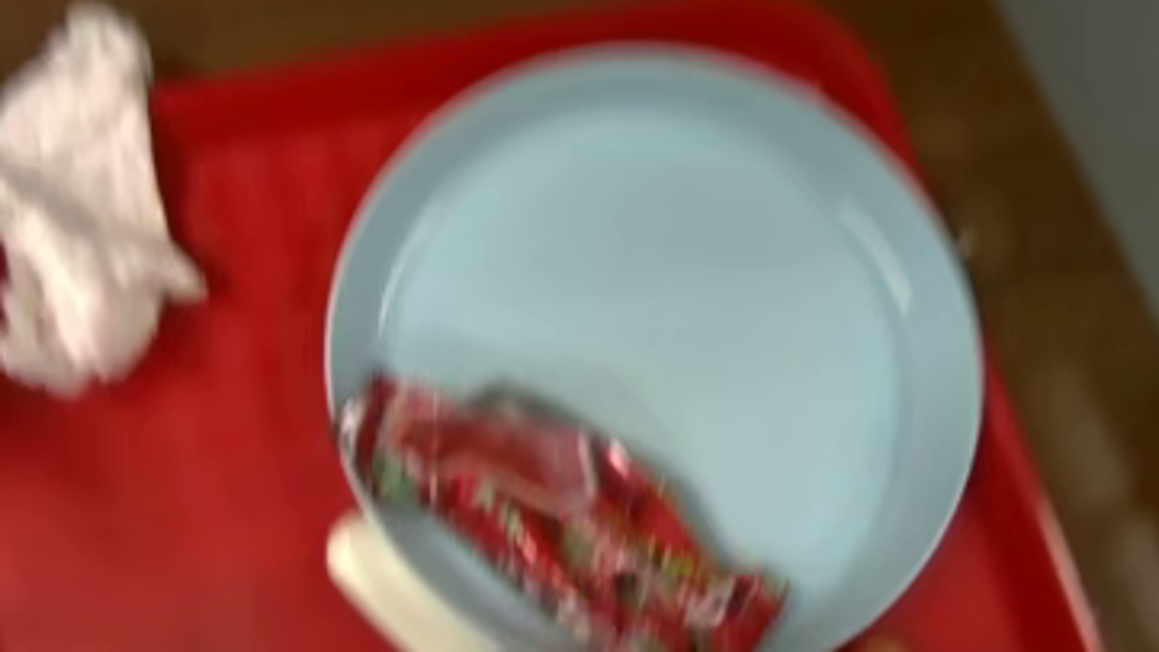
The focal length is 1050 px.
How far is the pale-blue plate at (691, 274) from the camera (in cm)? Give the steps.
True span ≈ 18.4 cm
Edge pixels: (425, 131), (938, 532)
Span in the image = √((938 - 425)² + (532 - 131)²) = 651 px
Distance from the camera = focal length × true span / span in the image = 1050 × 18.4 / 651 = 29.7 cm
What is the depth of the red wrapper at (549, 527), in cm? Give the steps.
True span ≈ 4.8 cm
Edge pixels: (510, 580), (614, 441)
Span in the image = √((614 - 510)² + (580 - 441)²) = 174 px
Distance from the camera = focal length × true span / span in the image = 1050 × 4.8 / 174 = 29.0 cm
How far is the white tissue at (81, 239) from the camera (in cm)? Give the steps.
True span ≈ 8.9 cm
Edge pixels: (39, 56), (113, 376)
Span in the image = √((113 - 39)² + (376 - 56)²) = 328 px
Distance from the camera = focal length × true span / span in the image = 1050 × 8.9 / 328 = 28.5 cm
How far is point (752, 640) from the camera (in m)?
0.285
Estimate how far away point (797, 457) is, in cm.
30.9
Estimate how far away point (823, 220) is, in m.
0.326
